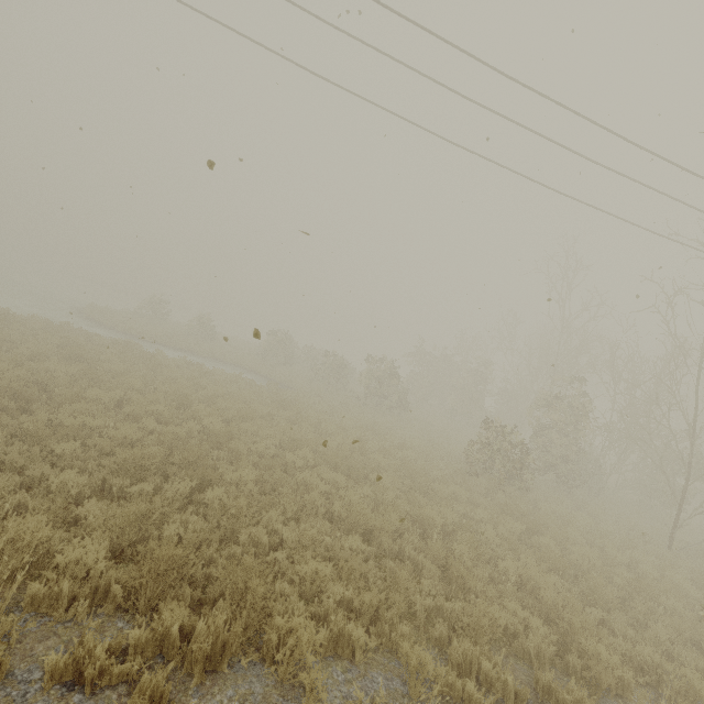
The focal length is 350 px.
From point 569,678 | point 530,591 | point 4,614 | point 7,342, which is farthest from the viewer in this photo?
point 7,342

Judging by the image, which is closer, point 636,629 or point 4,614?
point 4,614

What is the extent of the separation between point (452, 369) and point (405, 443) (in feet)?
63.4

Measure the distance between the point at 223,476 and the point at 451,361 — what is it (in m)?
28.5

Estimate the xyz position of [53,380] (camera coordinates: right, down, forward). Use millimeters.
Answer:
(-8988, 844, 10594)

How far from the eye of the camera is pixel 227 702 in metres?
3.47

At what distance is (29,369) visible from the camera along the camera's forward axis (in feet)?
30.9

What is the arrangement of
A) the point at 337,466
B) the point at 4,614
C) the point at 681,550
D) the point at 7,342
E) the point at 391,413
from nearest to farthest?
the point at 4,614 → the point at 337,466 → the point at 681,550 → the point at 7,342 → the point at 391,413

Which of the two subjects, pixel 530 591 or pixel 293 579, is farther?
pixel 530 591

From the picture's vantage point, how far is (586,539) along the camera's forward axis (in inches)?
437

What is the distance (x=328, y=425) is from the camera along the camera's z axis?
13531mm

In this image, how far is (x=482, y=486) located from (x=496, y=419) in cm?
317

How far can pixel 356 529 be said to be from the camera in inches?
283

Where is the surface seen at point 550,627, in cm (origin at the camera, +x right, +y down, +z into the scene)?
(330, 458, 585)

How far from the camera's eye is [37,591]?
3.86 m

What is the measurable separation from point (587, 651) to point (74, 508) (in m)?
8.28

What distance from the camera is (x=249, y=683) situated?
12.2 feet

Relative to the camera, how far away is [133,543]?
17.3 feet

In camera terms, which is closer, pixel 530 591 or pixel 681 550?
pixel 530 591

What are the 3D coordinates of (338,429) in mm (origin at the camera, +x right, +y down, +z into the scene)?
(-548, 3093, 14039)

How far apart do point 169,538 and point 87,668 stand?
6.69ft

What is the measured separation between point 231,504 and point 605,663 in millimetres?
6433

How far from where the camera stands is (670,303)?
1355cm
